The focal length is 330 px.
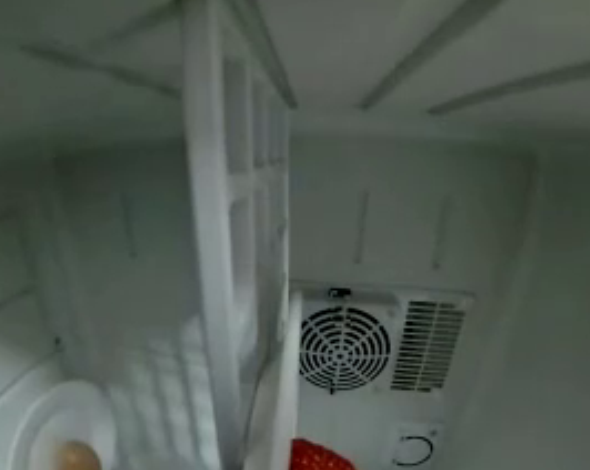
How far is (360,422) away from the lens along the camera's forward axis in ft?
0.93

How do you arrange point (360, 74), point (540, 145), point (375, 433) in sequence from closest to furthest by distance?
point (360, 74)
point (540, 145)
point (375, 433)

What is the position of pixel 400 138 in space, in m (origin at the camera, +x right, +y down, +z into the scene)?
(0.070, -0.066, 0.229)

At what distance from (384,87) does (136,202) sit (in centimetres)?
19.9

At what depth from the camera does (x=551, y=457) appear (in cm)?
15.6

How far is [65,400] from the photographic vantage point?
0.739 feet

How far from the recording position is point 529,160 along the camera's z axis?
22.4 centimetres

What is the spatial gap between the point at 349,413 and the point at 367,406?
0.060 feet

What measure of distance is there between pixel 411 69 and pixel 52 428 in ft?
1.10

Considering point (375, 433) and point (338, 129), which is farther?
point (375, 433)

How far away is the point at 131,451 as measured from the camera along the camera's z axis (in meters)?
0.31

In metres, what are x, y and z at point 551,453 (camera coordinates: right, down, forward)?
(0.169, 0.124, 0.157)

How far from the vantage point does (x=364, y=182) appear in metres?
0.24

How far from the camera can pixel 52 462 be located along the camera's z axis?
0.19 m

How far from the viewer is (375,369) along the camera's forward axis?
0.26 metres

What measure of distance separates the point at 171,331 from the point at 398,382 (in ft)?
0.69

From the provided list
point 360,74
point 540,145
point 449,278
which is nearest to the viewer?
point 360,74

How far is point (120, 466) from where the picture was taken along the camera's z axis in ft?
0.94

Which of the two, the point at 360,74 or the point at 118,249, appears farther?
the point at 118,249

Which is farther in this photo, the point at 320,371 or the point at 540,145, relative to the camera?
the point at 320,371

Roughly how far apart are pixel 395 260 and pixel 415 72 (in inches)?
6.24

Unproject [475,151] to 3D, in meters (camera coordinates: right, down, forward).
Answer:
(0.123, -0.061, 0.227)

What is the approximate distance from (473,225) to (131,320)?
0.960ft
